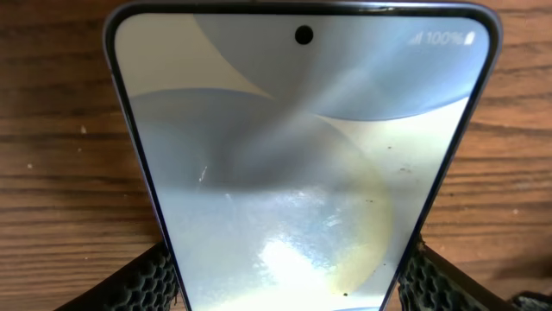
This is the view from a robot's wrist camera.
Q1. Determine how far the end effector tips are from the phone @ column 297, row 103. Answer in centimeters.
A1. 5.5

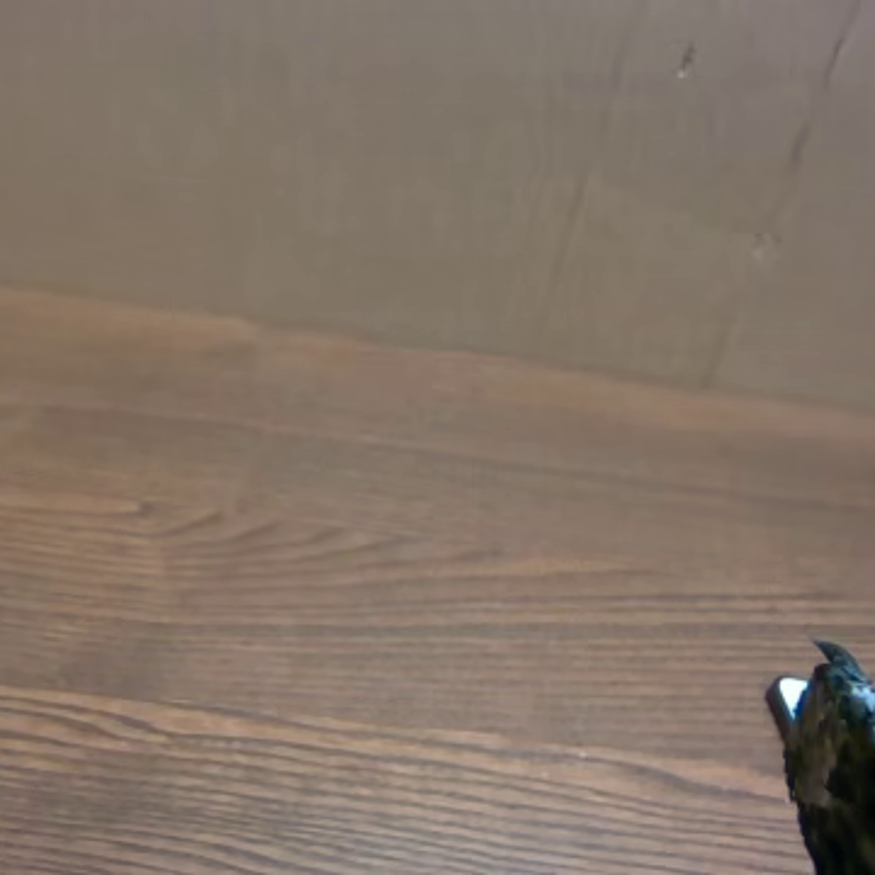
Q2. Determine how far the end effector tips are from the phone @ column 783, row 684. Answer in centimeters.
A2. 32.9

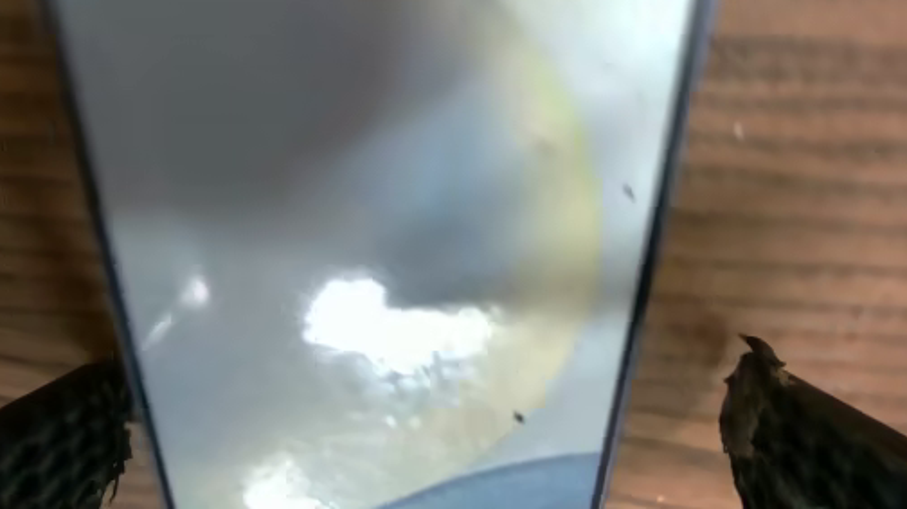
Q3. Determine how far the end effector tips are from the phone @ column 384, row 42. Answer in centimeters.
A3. 5.6

